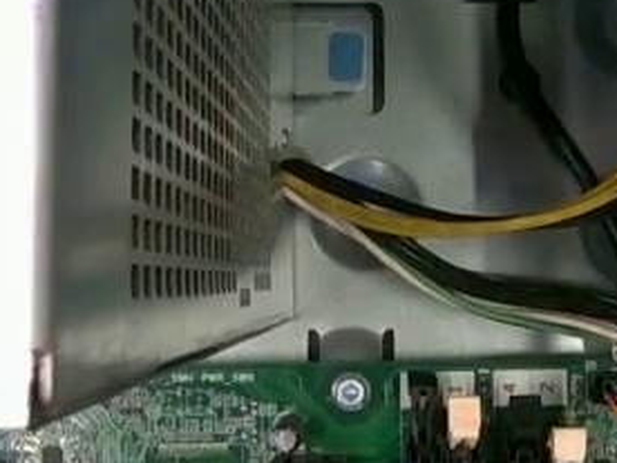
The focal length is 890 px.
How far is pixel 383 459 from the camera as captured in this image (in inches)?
7.67

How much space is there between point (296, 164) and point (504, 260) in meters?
0.06

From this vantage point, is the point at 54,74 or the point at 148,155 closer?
the point at 54,74

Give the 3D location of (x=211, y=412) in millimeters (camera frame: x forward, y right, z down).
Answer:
(199, -21, 40)

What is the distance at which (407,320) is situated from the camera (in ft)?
0.67

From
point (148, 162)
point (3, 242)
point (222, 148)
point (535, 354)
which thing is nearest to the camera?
point (3, 242)

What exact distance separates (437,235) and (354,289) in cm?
4.2

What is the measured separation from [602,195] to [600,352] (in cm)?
5.6

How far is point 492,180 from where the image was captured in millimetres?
207

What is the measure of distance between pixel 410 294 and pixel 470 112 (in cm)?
4.5

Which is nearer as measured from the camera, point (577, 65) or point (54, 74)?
point (54, 74)

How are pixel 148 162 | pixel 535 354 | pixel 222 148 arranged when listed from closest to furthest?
pixel 148 162, pixel 222 148, pixel 535 354

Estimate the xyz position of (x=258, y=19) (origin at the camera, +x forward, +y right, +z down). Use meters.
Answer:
(0.155, -0.008, -0.037)

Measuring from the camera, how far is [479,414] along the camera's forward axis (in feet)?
0.61

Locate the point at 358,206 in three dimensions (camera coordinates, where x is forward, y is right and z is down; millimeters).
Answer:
(177, 10, -5)

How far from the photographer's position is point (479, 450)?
0.615 ft

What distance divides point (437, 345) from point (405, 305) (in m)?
0.01

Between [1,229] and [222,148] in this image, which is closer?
[1,229]

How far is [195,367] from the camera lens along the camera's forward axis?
0.20 meters

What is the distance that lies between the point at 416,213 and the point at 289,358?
52mm

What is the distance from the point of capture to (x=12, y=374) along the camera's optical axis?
58mm

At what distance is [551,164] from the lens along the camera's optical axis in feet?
0.68

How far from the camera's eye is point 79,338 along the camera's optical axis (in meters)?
0.06
